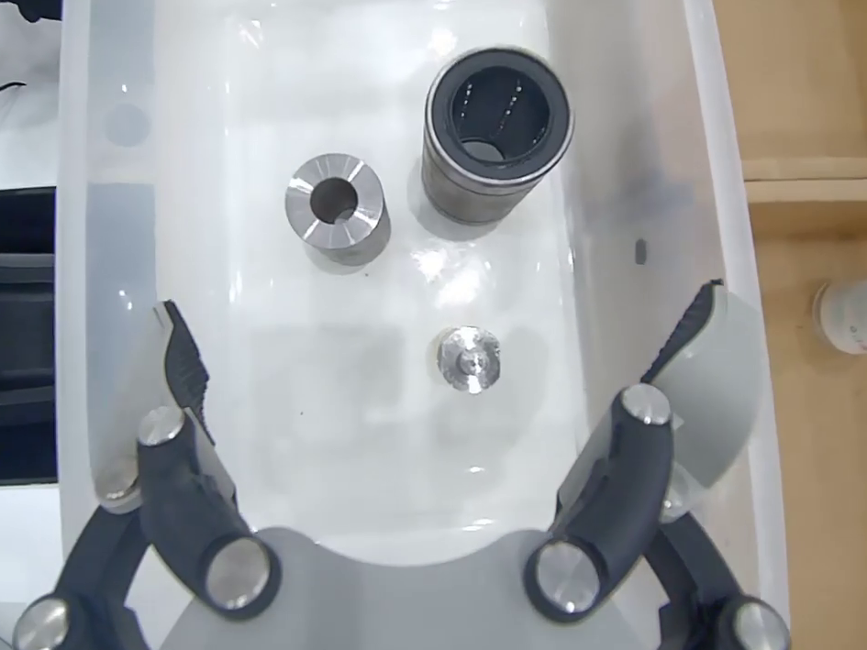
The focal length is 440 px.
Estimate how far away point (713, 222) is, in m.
0.122
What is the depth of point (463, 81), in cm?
15.1
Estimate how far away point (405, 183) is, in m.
0.219
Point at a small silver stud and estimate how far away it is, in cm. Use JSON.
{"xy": [469, 357], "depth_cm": 16.7}
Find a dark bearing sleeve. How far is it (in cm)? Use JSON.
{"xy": [498, 134], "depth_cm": 19.0}
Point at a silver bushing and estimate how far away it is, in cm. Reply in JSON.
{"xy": [333, 206], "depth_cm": 17.8}
